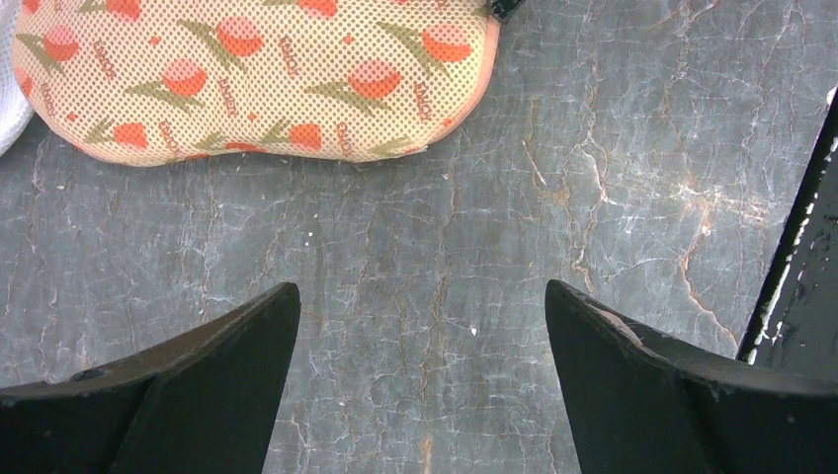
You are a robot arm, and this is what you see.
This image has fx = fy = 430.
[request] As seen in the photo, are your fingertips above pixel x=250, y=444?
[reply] Yes
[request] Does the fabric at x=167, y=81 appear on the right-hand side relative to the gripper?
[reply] No
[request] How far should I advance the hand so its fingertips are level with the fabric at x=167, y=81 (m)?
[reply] 0.155 m
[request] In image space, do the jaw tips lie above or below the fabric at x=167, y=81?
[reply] Below
